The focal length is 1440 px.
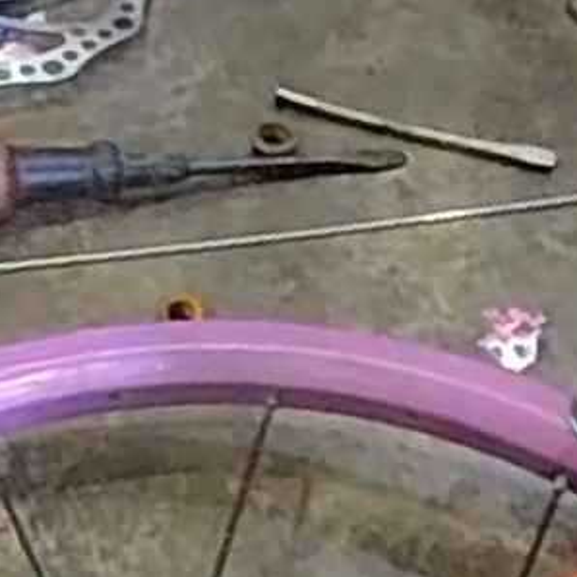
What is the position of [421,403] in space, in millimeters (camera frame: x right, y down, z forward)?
(37, 32, 399)

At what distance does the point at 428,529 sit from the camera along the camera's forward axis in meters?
0.437

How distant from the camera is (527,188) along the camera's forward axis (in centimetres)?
52.2

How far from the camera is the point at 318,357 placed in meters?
0.408

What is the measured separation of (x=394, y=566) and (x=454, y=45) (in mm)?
230

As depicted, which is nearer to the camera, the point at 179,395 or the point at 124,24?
the point at 179,395

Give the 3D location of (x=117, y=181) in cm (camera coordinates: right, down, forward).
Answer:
(-5.9, -3.7, 49.8)

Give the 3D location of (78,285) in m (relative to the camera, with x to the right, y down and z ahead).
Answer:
(-0.071, -0.001, 0.486)

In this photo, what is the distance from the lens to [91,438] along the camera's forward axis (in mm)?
447

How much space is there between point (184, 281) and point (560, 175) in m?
0.146

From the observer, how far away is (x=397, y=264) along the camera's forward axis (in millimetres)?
498

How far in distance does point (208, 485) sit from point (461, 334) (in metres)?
0.105

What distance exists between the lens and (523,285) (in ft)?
1.632

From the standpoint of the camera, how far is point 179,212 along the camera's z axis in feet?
1.659

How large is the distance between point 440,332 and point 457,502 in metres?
0.066

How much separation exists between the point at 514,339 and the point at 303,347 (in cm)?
10.4

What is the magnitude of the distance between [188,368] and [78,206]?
0.110 metres

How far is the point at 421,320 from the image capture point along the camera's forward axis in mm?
486

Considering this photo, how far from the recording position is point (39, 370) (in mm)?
409
